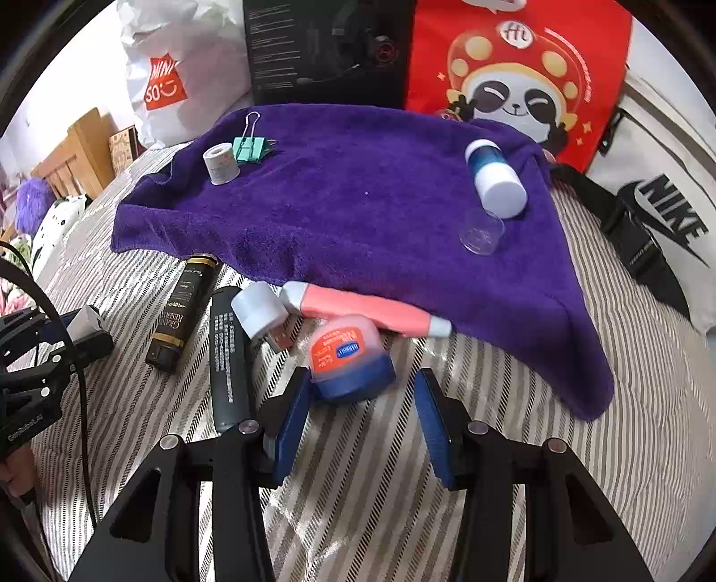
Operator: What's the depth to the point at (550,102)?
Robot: roughly 17.5 cm
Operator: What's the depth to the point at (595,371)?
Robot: roughly 9.9 cm
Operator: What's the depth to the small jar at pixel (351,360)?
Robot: roughly 10.5 cm
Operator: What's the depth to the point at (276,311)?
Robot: roughly 12.2 cm
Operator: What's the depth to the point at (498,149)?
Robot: roughly 18.9 cm
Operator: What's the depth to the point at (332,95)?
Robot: roughly 26.4 cm
